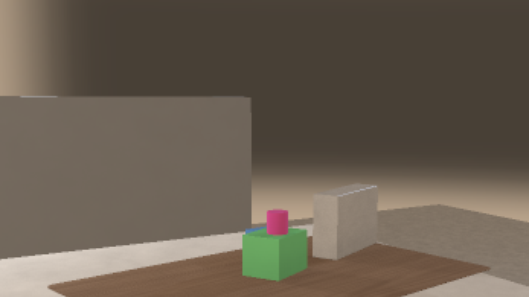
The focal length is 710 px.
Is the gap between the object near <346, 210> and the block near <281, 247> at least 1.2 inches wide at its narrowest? Yep
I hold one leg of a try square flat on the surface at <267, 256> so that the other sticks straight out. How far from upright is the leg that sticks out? About 90°
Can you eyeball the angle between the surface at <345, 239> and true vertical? About 0°
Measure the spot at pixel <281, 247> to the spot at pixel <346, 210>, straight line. About 6.0 inches
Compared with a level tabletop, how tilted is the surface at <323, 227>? About 90°
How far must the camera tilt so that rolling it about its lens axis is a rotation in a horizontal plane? About 85°
